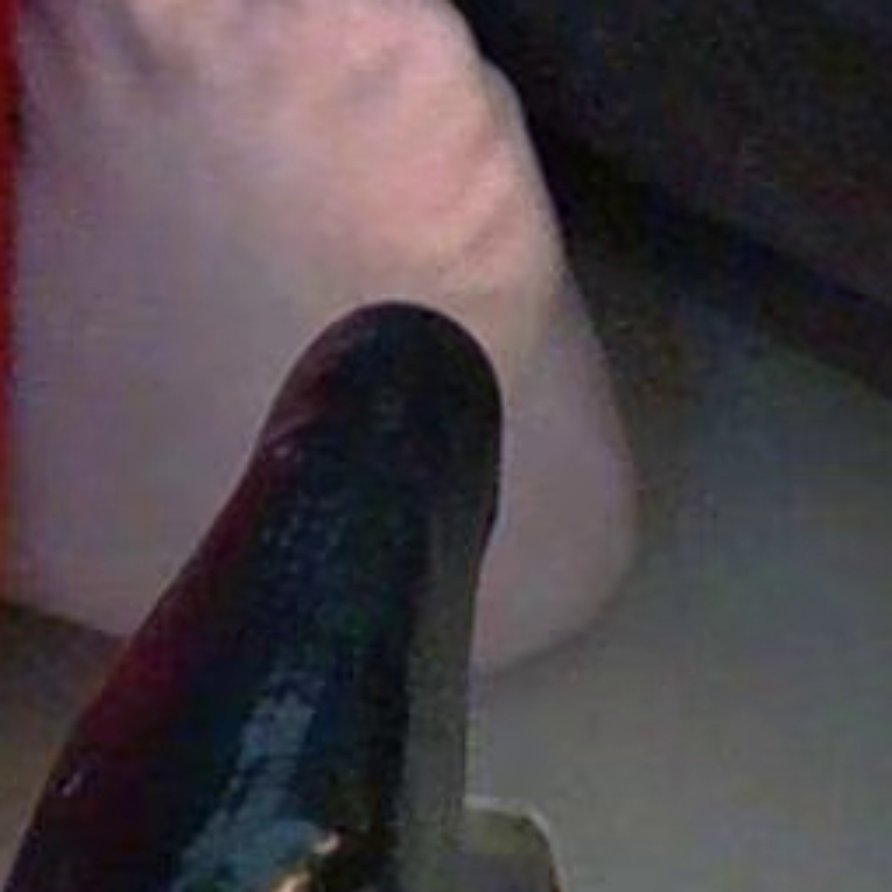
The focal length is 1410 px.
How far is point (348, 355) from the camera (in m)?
0.09
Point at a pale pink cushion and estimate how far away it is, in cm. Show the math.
Location: (257, 225)
Edges: (14, 262), (567, 281)
Span in pixels = √((567 - 14)² + (281 - 262)²) = 553 px
Actual span ≈ 10.3 cm
Depth = focal length · actual span / span in pixels = 1410 · 10.3 / 553 = 26.3 cm
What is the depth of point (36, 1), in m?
0.23
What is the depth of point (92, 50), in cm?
23.5
